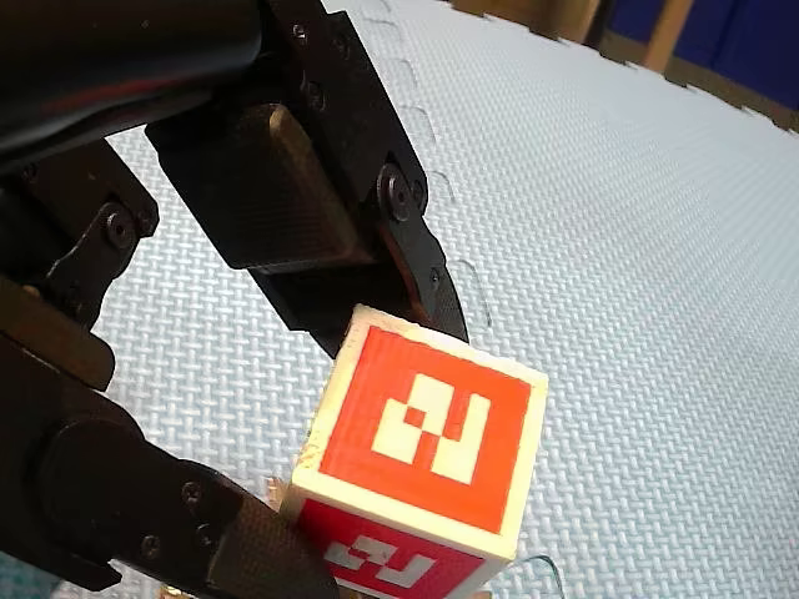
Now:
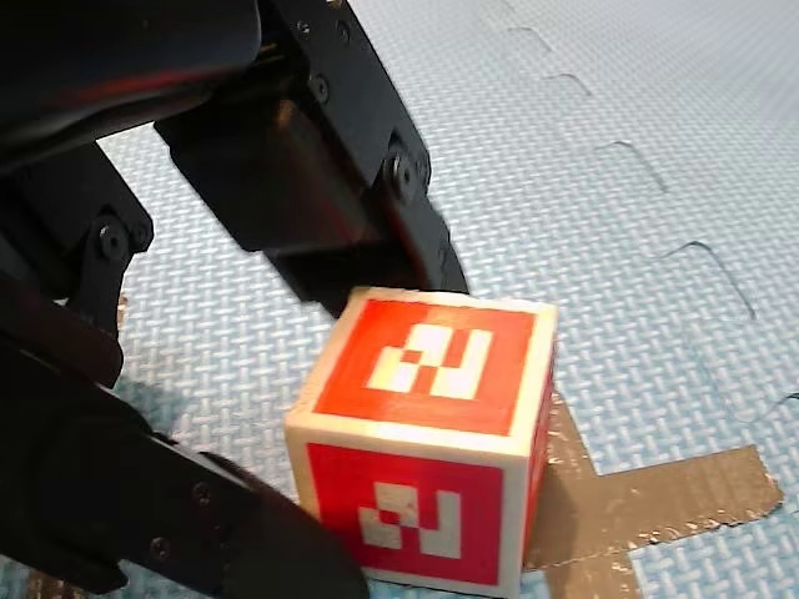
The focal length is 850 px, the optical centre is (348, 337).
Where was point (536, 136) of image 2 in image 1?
hidden
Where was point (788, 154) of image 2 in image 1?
[627, 309]
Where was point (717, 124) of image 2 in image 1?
[567, 259]
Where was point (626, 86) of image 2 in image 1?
[493, 197]
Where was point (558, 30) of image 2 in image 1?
[452, 118]
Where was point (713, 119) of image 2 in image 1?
[566, 253]
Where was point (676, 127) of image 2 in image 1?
[525, 253]
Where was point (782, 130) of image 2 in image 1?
[631, 282]
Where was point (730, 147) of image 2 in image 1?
[571, 288]
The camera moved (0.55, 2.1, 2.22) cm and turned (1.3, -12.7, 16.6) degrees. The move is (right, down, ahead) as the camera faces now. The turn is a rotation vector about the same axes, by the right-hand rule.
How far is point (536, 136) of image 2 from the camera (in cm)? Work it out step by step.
Same point in image 1: hidden, so can't triangulate
Estimated depth ≈ 24.9 cm
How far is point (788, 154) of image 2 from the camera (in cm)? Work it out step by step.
Same point in image 1: (627, 309)
Lens distortion: too large to triangulate
Estimated depth ≈ 23.7 cm
